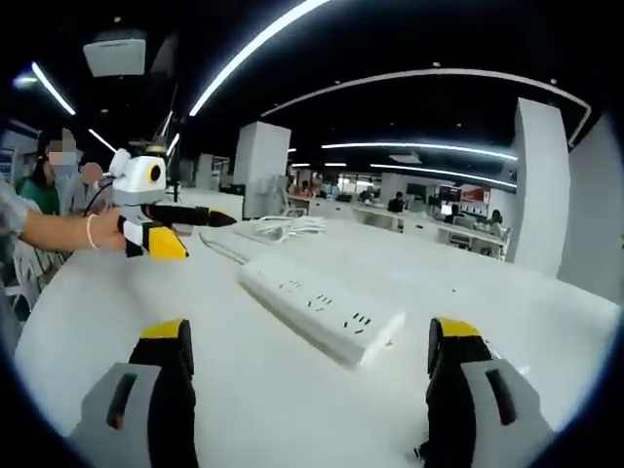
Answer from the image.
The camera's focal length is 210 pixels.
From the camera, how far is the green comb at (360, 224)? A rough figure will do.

I can't see the green comb here.

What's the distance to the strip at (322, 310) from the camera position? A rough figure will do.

188 mm

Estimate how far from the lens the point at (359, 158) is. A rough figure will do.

4823 mm

